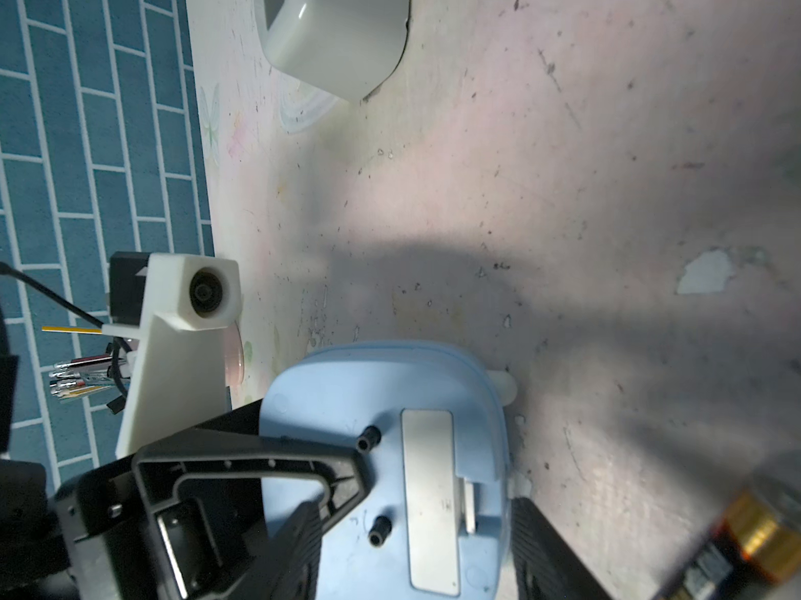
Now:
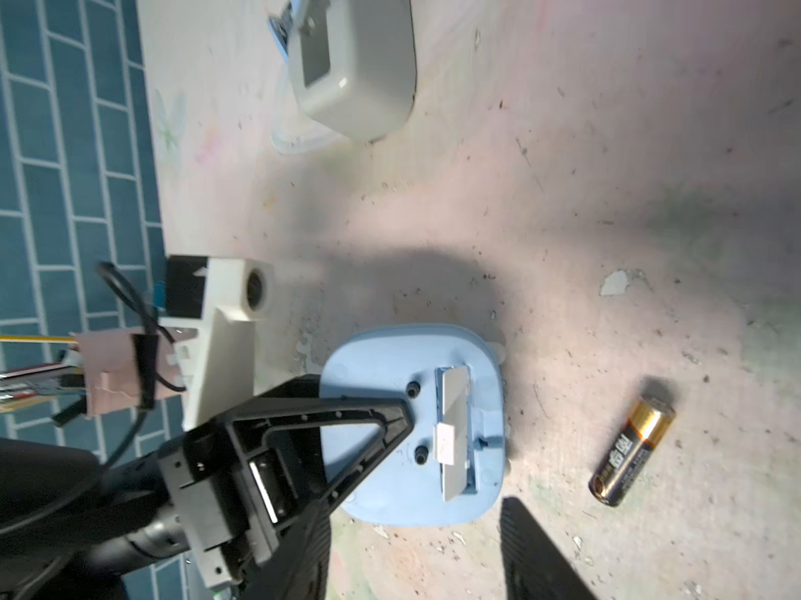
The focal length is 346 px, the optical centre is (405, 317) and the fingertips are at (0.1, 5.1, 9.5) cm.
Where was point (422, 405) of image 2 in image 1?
[381, 461]
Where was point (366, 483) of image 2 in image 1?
[322, 553]
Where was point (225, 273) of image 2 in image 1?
[164, 274]
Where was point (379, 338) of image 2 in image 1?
[330, 363]
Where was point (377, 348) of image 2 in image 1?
[327, 375]
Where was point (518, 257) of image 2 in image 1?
[541, 235]
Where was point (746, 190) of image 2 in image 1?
out of view
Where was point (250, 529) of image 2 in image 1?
out of view
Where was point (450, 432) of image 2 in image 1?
[423, 501]
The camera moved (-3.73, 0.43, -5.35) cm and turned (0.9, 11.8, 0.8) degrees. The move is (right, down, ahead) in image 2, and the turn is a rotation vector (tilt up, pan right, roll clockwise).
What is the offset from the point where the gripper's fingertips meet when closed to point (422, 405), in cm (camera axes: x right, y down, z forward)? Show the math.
In image 1: (381, 461)
Lens distortion: small
Without the rotation = (381, 461) rotated by (-0.9, -11.8, -0.8) degrees = (309, 474)
Parallax in x = 309 - 422 = -113 px
Pixels from centre = 309 - 405 = -96 px
Depth = (focal length * move right - pixels from centre * move ahead) / parallax = (346 * (-3.73) - (-96) * (-5.35)) / (-113) = (-1290.58 - 513.6) / (-113) = -1804.18 / (-113) = 16.0 cm
Right of the camera: about 0.8 cm
Down from the camera: about 3.8 cm
From the fingertips = (right, down, depth) - fingertips = (0.8, 3.8, 16.0) - (0.1, 5.1, 9.5) = (0.7, -1.3, 6.5) cm
Between the fingers? no
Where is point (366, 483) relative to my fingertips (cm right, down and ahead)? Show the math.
In image 1: (322, 553)
Lens distortion: small
Without the rotation = (322, 553) rotated by (-0.9, -11.8, -0.8) degrees = (244, 581)
Parallax in x = 244 - 366 = -122 px
Pixels from centre = 244 - 405 = -161 px
Depth = (focal length * move right - pixels from centre * move ahead) / parallax = (346 * (-3.73) - (-161) * (-5.35)) / (-122) = (-1290.58 - 861.35) / (-122) = -2151.93 / (-122) = 17.6 cm
Right of the camera: about -2.0 cm
Down from the camera: about 7.9 cm
From the fingertips = (right, down, depth) - fingertips = (-2.0, 7.9, 17.6) - (0.1, 5.1, 9.5) = (-2.1, 2.8, 8.1) cm
Between the fingers? no
